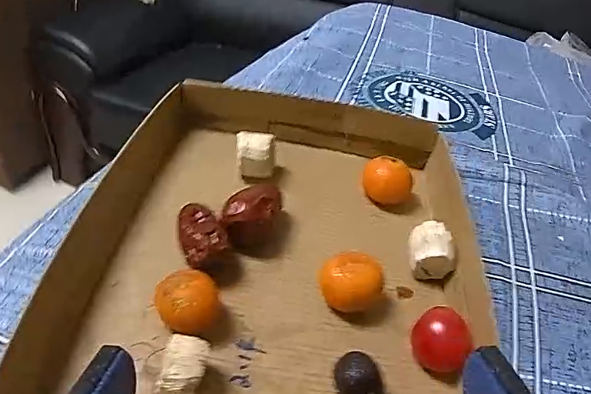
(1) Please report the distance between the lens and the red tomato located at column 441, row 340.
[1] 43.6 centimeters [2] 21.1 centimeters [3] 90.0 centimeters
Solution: 2
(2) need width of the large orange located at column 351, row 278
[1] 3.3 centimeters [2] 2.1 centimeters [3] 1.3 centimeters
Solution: 1
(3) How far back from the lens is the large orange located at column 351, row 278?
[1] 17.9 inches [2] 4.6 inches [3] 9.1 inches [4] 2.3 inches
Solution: 3
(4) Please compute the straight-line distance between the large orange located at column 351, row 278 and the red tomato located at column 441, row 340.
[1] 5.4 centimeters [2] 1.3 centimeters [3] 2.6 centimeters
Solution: 1
